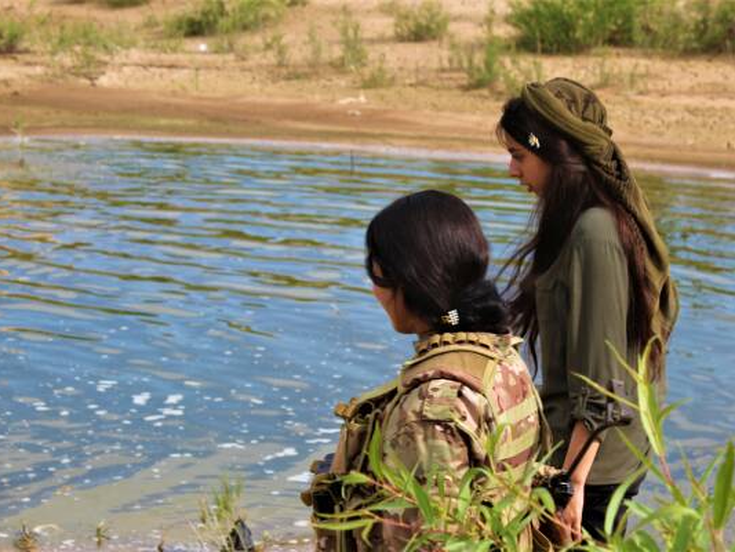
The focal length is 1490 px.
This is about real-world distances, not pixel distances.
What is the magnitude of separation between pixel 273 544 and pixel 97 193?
7.50 metres

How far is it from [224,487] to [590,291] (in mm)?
2658

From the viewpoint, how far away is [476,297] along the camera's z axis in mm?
2525

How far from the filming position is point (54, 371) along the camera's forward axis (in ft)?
23.8

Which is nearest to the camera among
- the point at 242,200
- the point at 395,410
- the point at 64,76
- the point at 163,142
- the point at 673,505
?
the point at 673,505

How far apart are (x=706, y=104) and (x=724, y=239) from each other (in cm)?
680

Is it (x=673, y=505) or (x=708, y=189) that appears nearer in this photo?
(x=673, y=505)

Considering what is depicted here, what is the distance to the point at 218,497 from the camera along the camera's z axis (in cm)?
513

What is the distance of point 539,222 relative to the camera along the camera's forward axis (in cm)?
323

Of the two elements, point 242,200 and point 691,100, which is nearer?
point 242,200

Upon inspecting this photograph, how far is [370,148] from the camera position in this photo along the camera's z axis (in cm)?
1603

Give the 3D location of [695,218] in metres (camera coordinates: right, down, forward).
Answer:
(2.68, -0.47, 12.20)

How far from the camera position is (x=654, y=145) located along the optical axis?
54.1 ft

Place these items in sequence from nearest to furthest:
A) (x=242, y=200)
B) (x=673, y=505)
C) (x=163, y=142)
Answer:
1. (x=673, y=505)
2. (x=242, y=200)
3. (x=163, y=142)

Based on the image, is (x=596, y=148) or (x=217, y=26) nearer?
(x=596, y=148)

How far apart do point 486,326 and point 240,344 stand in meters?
5.38

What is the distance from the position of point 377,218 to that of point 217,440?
13.0ft

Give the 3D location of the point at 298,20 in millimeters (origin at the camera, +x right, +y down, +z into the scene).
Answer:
(-1068, -3962, 23070)

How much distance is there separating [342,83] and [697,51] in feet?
15.4

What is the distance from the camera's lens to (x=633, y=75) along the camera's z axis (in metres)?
18.0

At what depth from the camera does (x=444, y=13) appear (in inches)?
875

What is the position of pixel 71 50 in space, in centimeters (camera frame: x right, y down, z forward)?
(-403, -306, 2020)

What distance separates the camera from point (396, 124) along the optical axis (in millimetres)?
17425
